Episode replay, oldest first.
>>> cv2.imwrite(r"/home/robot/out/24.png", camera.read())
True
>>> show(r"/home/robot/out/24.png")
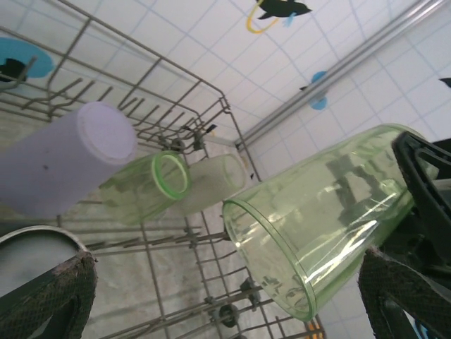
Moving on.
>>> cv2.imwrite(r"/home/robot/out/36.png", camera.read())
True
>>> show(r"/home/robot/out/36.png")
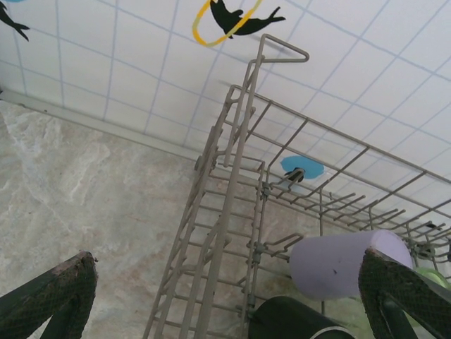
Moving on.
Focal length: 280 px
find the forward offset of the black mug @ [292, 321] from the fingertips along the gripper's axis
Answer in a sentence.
Along where the gripper points, the separation between its tips and the black mug @ [292, 321] is 0.108 metres.
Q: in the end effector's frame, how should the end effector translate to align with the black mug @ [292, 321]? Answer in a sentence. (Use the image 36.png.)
In the wrist camera view, aligning the jaws with the black mug @ [292, 321] takes a move of 0.067 metres to the right and 0.191 metres down.
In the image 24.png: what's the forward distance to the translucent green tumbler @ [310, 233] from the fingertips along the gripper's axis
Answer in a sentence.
Depth-wise, along the approach, the translucent green tumbler @ [310, 233] lies in front of the fingers by 0.045 metres.
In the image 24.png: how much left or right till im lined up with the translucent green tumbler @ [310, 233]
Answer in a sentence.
To line the gripper up with the translucent green tumbler @ [310, 233], it needs to move 0.044 metres to the right.
